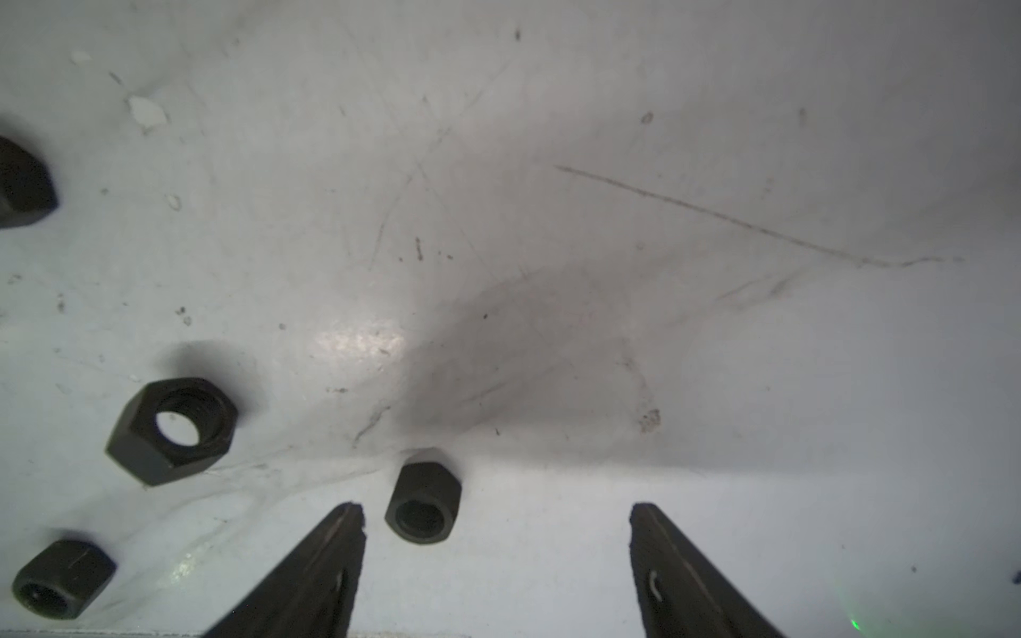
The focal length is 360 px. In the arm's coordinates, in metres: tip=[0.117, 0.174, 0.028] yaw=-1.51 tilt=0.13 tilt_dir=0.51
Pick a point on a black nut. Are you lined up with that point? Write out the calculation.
Black nut: at (424, 498)
Where the gripper would land: (503, 467)
Gap right in the picture ≈ -0.022 m
Gap up in the picture ≈ -0.001 m
Picture right, in the arm's axes = (cos(yaw), sin(yaw)) = (cos(-1.51), sin(-1.51)) = (0.061, -0.998)
Picture up, in the arm's axes = (-sin(yaw), cos(yaw)) = (0.998, 0.061)
Move = gap right × picture right + gap up × picture up = -0.022 × (0.061, -0.998) + (-0.001) × (0.998, 0.061) = (-0.002, 0.022) m
Goal = tip + move = (0.117, 0.174) + (-0.002, 0.022) = (0.115, 0.196) m
Distance to move = √((-0.002)² + 0.022²) = 0.022 m
Lined up (within 0.02 m)? 0.022 ≥ 0.02, so no
